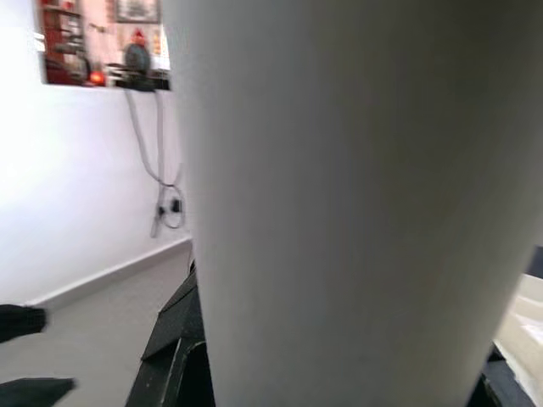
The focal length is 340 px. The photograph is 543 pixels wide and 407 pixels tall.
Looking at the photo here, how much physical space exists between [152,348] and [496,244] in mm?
71

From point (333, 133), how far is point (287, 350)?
0.04m

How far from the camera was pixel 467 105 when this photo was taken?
0.165 feet

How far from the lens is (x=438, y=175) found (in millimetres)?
51

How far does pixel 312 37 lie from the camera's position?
0.05m

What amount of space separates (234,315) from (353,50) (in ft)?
0.15

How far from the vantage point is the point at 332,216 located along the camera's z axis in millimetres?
53

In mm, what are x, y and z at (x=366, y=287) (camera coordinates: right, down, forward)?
(15, 13, 54)

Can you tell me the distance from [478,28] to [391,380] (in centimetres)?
5.6

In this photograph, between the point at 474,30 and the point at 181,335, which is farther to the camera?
the point at 181,335

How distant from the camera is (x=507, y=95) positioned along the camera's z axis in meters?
0.05

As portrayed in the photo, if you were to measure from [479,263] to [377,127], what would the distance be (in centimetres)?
2.7

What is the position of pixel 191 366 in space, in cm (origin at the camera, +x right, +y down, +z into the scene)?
(-1.5, 3.2, 6.6)

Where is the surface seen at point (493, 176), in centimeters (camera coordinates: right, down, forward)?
(3.4, -0.4, 5.2)

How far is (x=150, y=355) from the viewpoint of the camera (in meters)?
0.07

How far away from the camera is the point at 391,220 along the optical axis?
0.05 metres

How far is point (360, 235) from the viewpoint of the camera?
0.175 ft

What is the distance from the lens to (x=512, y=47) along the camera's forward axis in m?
0.05

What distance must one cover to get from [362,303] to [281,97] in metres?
0.03
